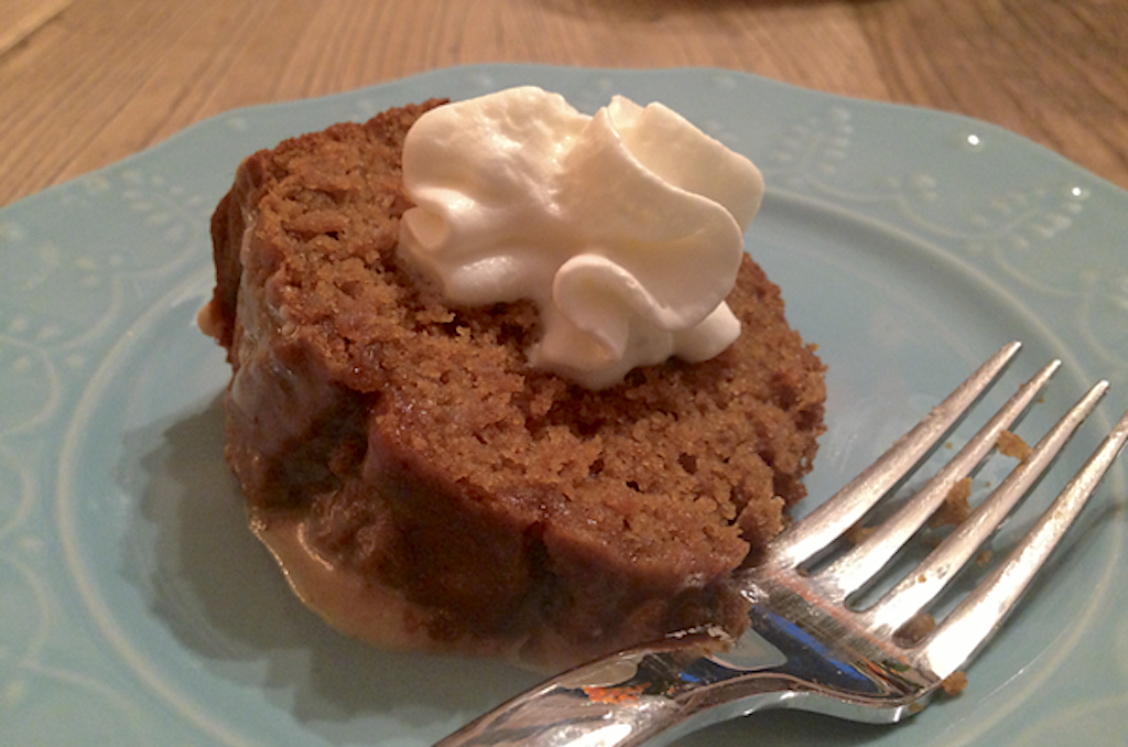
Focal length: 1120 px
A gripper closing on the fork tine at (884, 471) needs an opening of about 0.004 m.
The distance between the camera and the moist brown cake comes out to 0.140 m.
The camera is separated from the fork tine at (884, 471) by 0.161 m.
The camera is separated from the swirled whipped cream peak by 0.149 m.
